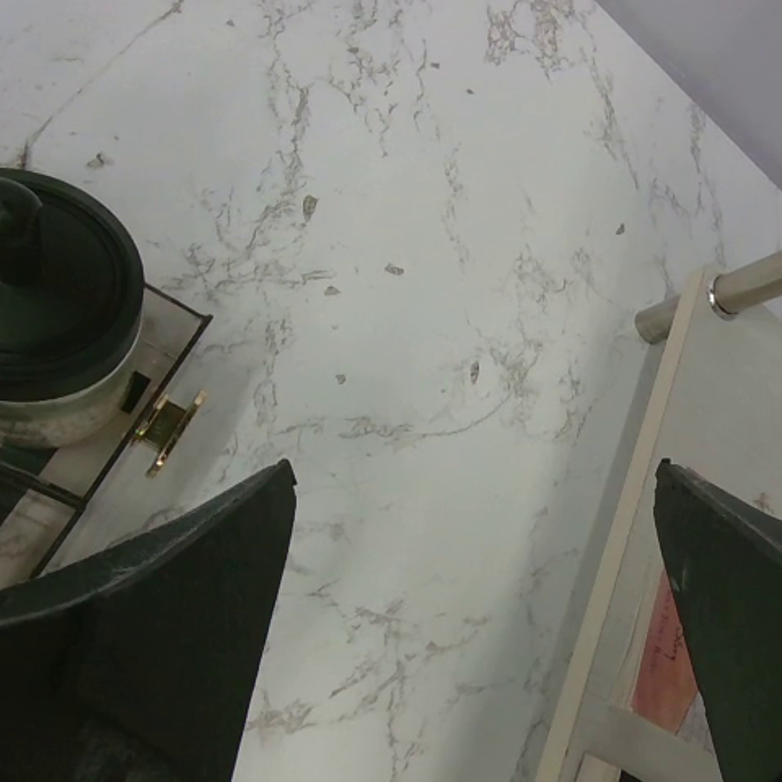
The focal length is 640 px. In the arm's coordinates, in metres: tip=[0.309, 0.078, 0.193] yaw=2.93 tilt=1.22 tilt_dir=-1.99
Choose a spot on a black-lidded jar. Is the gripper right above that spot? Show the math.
Black-lidded jar: at (51, 261)
Where the gripper would land: (285, 534)
Offset right in the image ≈ -0.097 m
Offset up in the image ≈ 0.062 m
Image right, in the arm's axes = (cos(yaw), sin(yaw)) = (cos(2.93), sin(2.93)) = (-0.978, 0.210)
Image up, in the arm's axes = (-sin(yaw), cos(yaw)) = (-0.210, -0.978)
Move = offset right · image right + offset up · image up = -0.097 · (-0.978, 0.210) + 0.062 · (-0.210, -0.978) = (0.082, -0.081) m
Goal = tip + move = (0.309, 0.078) + (0.082, -0.081) = (0.391, -0.003) m
Length of the move = √(0.082² + (-0.081)²) = 0.115 m
Lined up (within 0.02 m)? 0.115 ≥ 0.02, so no
